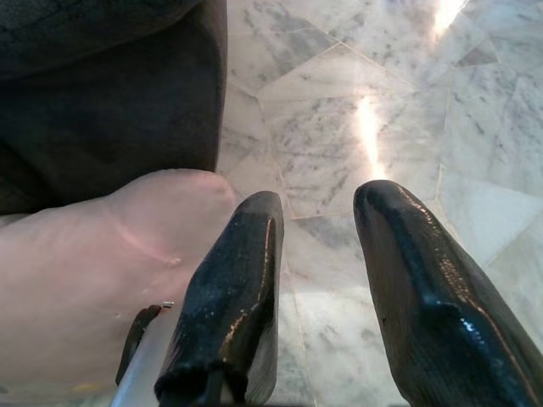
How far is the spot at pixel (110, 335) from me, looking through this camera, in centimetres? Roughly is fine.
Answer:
Approximately 37 cm.
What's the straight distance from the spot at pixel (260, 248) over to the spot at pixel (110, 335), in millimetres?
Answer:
Approximately 379 mm.
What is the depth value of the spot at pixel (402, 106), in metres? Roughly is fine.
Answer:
Approximately 0.85 m.
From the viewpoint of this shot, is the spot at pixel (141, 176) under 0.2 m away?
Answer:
No.
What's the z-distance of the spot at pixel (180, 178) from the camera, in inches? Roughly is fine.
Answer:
Approximately 14 in.
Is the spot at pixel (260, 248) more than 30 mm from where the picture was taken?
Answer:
Yes.
